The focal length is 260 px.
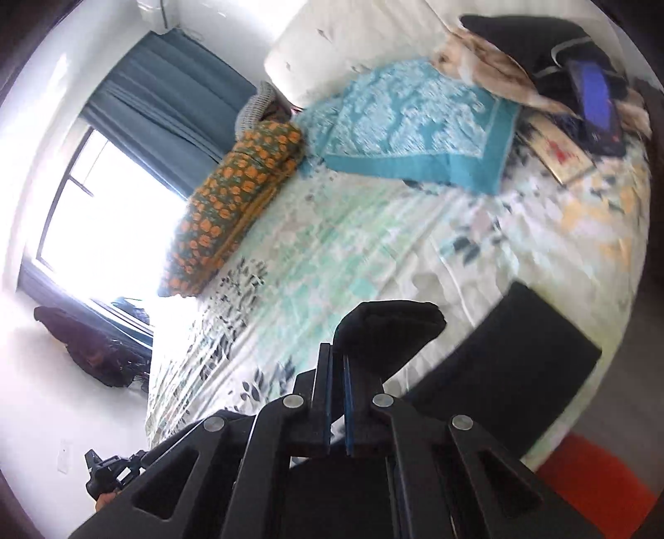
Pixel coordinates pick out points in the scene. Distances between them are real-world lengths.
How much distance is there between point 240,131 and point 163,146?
0.723 metres

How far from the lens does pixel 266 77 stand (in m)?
1.528

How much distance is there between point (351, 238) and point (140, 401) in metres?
2.993

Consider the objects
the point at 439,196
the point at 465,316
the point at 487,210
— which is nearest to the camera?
the point at 465,316

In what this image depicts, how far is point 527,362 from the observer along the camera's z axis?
18.4 centimetres

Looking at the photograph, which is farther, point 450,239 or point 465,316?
point 450,239

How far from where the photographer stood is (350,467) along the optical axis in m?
0.252

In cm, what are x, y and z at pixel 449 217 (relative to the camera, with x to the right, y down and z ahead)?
(17.4, -10.5, 35.6)

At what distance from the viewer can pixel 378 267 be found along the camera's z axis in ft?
1.356

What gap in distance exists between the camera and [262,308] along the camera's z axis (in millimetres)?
635

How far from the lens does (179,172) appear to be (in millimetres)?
1798

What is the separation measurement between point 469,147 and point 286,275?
1.633 ft

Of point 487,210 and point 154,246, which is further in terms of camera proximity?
point 154,246

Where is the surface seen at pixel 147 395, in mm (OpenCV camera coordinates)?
(-2184, 1279, 2153)

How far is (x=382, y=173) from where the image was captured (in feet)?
1.848

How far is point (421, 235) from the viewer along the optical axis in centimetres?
38.0

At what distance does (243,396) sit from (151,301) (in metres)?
3.436

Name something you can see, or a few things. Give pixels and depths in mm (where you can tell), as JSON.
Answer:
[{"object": "pants", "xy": [386, 328]}, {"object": "teal patterned pillow", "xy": [415, 125], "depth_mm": 408}, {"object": "red rug", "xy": [602, 477]}, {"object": "window", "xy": [91, 216]}, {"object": "tablet", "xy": [598, 112]}]
